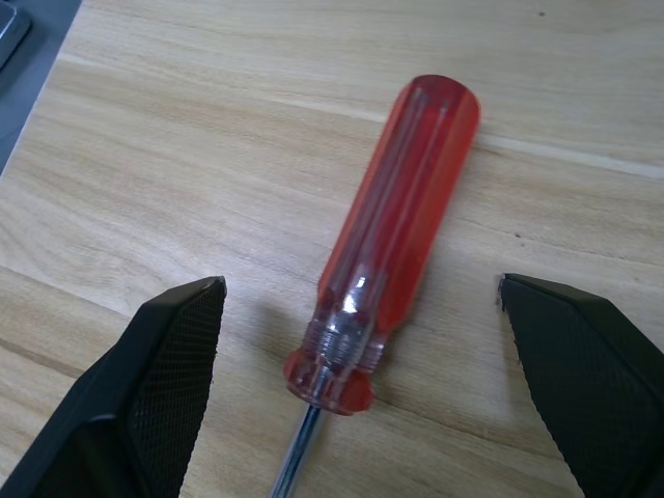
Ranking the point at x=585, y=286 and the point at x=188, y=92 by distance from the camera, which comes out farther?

The farther one is the point at x=188, y=92.

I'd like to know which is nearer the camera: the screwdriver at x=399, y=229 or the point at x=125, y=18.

Going with the screwdriver at x=399, y=229.

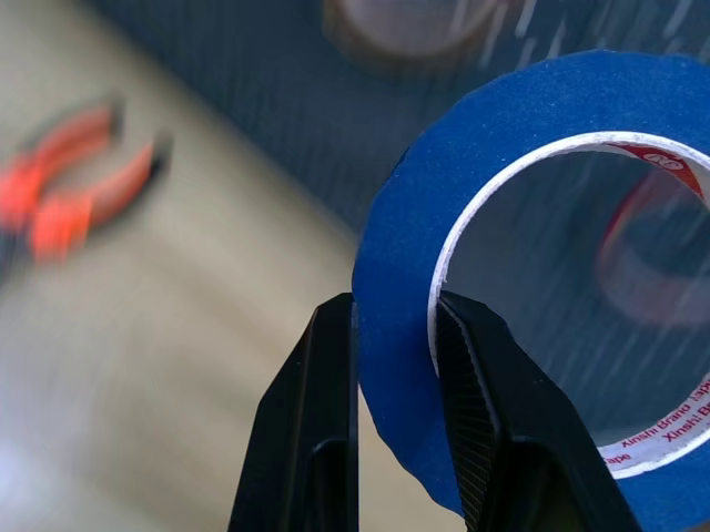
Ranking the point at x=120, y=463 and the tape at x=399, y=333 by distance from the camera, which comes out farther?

The farther one is the point at x=120, y=463.

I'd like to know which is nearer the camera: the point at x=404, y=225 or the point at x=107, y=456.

Going with the point at x=404, y=225.

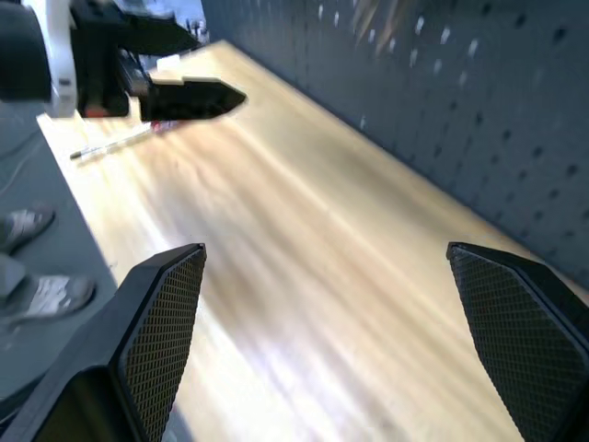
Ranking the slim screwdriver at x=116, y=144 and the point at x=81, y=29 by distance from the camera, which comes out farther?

The farther one is the slim screwdriver at x=116, y=144.

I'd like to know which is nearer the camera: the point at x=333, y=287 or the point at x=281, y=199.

Going with the point at x=333, y=287.

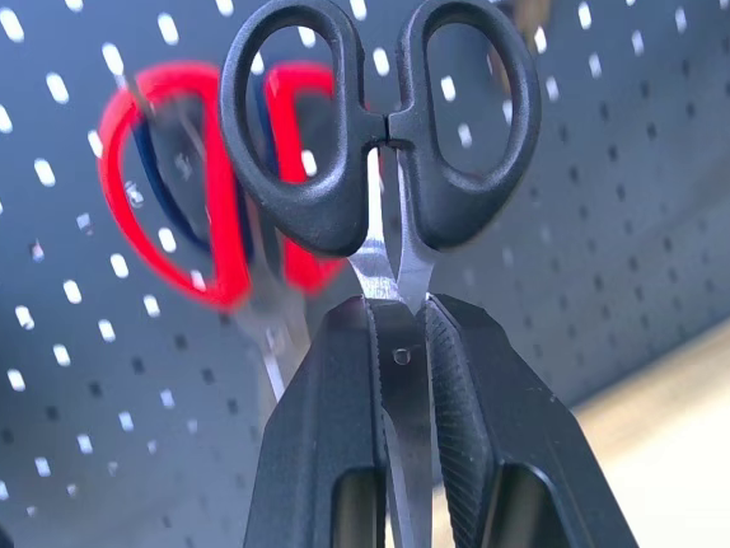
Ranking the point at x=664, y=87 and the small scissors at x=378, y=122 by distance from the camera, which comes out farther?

The farther one is the point at x=664, y=87.

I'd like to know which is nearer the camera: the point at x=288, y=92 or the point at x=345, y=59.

Going with the point at x=345, y=59.

